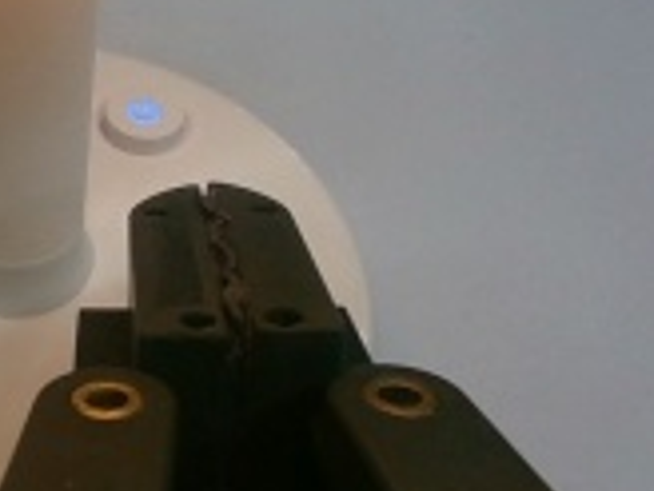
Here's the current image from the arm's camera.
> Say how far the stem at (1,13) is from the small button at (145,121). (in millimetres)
~66mm
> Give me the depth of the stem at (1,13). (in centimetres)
~8.8cm
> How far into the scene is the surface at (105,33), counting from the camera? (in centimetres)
~21.8cm
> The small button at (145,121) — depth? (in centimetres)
~15.4cm
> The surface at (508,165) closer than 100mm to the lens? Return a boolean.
False
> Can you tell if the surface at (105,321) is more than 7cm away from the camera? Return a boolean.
True
